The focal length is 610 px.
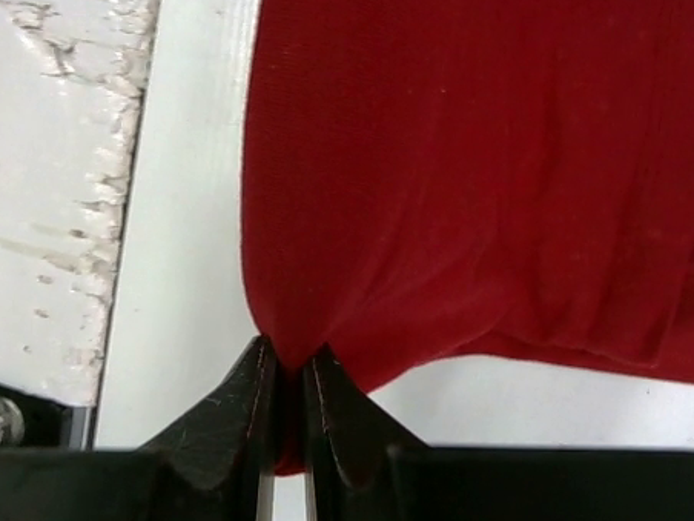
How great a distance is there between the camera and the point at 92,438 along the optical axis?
30.1 cm

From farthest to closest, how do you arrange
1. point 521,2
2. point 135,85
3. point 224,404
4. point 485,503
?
point 135,85 → point 521,2 → point 224,404 → point 485,503

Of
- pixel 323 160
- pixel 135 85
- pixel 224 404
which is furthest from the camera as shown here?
pixel 135 85

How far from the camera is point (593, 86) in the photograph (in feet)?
0.812

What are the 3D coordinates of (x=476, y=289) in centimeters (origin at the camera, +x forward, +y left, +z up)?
(25.5, -5.3, -1.2)

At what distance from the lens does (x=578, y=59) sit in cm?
24.6

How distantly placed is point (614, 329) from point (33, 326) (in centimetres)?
27.1

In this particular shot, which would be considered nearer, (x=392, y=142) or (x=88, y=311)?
(x=392, y=142)

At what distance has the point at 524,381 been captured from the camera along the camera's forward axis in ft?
0.905

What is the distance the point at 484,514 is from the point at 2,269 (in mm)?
315

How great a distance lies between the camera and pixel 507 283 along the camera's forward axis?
26.0cm

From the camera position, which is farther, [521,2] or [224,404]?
[521,2]

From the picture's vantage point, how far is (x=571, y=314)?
261 millimetres

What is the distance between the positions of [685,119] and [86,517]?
0.267 metres

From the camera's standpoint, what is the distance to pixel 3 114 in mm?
276

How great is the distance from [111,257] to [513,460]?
0.911 ft

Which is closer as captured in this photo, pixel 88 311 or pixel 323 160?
pixel 323 160

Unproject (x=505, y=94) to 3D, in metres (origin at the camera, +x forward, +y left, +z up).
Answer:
(0.246, -0.062, 0.066)

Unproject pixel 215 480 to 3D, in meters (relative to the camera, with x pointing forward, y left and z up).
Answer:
(0.066, 0.015, -0.024)

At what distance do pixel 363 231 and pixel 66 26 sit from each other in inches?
8.07

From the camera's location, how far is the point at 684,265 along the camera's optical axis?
0.254m

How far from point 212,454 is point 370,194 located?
83mm

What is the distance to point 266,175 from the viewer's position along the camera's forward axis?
137mm
